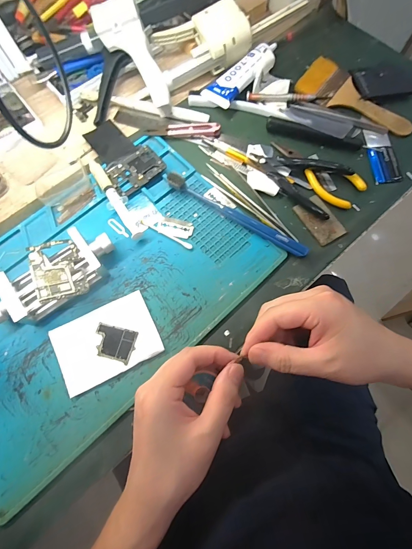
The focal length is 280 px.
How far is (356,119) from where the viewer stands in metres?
0.382

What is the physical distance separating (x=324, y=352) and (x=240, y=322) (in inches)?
4.12

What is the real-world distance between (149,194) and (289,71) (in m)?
0.283

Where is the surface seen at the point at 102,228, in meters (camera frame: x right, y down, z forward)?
(-0.122, -0.055, 0.337)

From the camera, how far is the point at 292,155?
363 mm

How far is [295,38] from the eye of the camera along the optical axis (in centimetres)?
43.7

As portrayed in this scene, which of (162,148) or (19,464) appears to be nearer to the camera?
(19,464)

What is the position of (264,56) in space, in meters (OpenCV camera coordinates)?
(0.077, -0.288, 0.378)

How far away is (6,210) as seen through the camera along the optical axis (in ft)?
1.170

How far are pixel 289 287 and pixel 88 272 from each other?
21.7 centimetres

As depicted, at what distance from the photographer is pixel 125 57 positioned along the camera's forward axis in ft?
1.253

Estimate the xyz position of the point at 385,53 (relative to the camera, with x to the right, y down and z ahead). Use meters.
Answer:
(0.261, -0.322, 0.413)

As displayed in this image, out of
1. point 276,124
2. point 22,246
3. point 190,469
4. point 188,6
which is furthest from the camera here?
point 188,6

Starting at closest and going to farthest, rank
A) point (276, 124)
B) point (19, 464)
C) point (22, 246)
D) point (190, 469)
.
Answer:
point (190, 469) → point (19, 464) → point (22, 246) → point (276, 124)

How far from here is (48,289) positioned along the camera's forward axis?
276mm

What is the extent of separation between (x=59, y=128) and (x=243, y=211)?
0.279 m

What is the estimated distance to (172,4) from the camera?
43.5cm

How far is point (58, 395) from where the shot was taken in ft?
0.925

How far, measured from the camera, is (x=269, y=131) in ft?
1.249

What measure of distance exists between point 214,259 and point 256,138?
0.598 feet

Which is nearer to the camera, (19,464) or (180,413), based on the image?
(180,413)

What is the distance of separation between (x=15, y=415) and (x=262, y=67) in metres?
0.501
